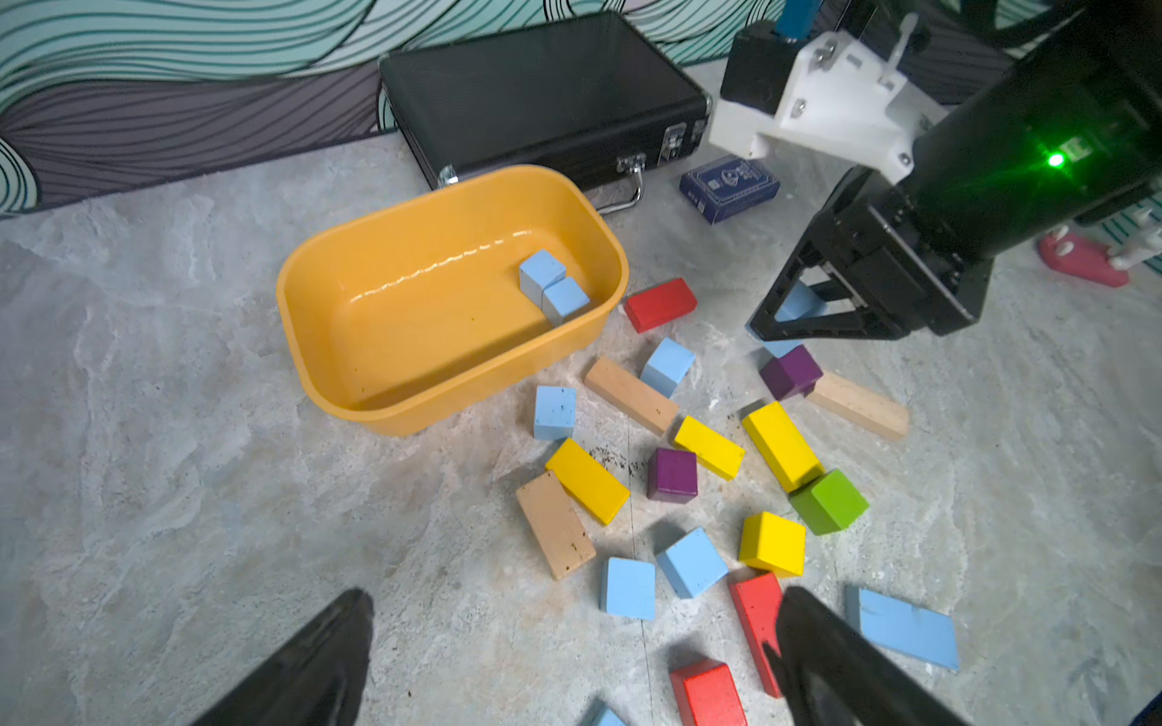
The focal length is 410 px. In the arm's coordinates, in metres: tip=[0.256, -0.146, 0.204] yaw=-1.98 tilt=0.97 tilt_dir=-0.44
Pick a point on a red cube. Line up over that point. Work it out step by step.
Red cube: pixel (704, 682)
Where the gripper would land: (559, 606)
Offset right in the picture ≈ 0.082 m
Offset up in the picture ≈ -0.036 m
Picture right, in the arm's axes = (cos(yaw), sin(yaw)) = (cos(-1.98), sin(-1.98)) = (-0.398, -0.917)
Picture up, in the arm's axes = (-sin(yaw), cos(yaw)) = (0.917, -0.398)
Move = offset right · picture right + offset up · picture up = 0.082 · (-0.398, -0.917) + (-0.036) · (0.917, -0.398) = (-0.066, -0.061) m
Goal = tip + move = (0.256, -0.146) + (-0.066, -0.061) = (0.190, -0.207) m
Length of the move = √((-0.066)² + (-0.061)²) = 0.090 m
Lined up before the move (within 0.02 m)? 0.090 ≥ 0.02, so no
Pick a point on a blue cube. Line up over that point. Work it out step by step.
Blue cube: pixel (692, 563)
Where the gripper would land: (559, 606)
Offset right in the picture ≈ 0.083 m
Offset up in the picture ≈ 0.022 m
Picture right, in the arm's axes = (cos(yaw), sin(yaw)) = (cos(-1.98), sin(-1.98)) = (-0.398, -0.917)
Picture up, in the arm's axes = (-sin(yaw), cos(yaw)) = (0.917, -0.398)
Move = offset right · picture right + offset up · picture up = 0.083 · (-0.398, -0.917) + 0.022 · (0.917, -0.398) = (-0.013, -0.085) m
Goal = tip + move = (0.256, -0.146) + (-0.013, -0.085) = (0.243, -0.231) m
Length of the move = √((-0.013)² + (-0.085)²) = 0.086 m
Lined up before the move (within 0.02 m)? 0.086 ≥ 0.02, so no
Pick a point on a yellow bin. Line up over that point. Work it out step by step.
Yellow bin: pixel (413, 326)
Where the gripper would land: (559, 606)
Offset right in the picture ≈ -0.129 m
Offset up in the picture ≈ 0.200 m
Picture right, in the arm's axes = (cos(yaw), sin(yaw)) = (cos(-1.98), sin(-1.98)) = (-0.398, -0.917)
Picture up, in the arm's axes = (-sin(yaw), cos(yaw)) = (0.917, -0.398)
Move = offset right · picture right + offset up · picture up = -0.129 · (-0.398, -0.917) + 0.200 · (0.917, -0.398) = (0.235, 0.039) m
Goal = tip + move = (0.256, -0.146) + (0.235, 0.039) = (0.491, -0.107) m
Length of the move = √(0.235² + 0.039²) = 0.238 m
Lined up before the move (within 0.02 m)? 0.238 ≥ 0.02, so no
